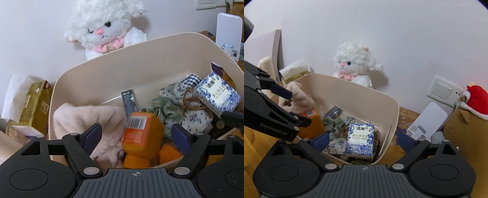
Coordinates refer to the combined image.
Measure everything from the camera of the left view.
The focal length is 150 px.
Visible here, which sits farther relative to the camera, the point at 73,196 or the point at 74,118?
the point at 74,118

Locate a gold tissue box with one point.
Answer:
(32, 103)

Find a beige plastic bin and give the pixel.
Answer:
(116,63)

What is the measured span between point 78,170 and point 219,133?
0.863 feet

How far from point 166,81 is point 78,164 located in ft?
1.006

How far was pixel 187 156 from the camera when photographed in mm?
70

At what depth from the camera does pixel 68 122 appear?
0.647 feet

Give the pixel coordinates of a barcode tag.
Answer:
[137,122]

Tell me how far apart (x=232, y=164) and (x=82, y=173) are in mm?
72

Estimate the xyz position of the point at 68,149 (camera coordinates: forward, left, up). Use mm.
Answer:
(83, 32, -30)

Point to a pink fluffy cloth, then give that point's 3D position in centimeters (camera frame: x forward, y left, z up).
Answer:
(88, 119), at (19.5, 4.4, -2.7)

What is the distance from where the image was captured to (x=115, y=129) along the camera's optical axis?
0.218 metres

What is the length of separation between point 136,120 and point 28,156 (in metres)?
0.169

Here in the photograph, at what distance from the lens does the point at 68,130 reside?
0.198m

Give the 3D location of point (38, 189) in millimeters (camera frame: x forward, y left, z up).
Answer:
(47, 35, -37)

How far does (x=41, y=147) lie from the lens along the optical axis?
7.9 cm

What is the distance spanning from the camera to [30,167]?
2.36 inches

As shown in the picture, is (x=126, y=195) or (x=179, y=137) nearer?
(x=126, y=195)

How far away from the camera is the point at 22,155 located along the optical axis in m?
0.072

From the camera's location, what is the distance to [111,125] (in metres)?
0.214

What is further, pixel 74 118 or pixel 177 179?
pixel 74 118

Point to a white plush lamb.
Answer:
(104,22)
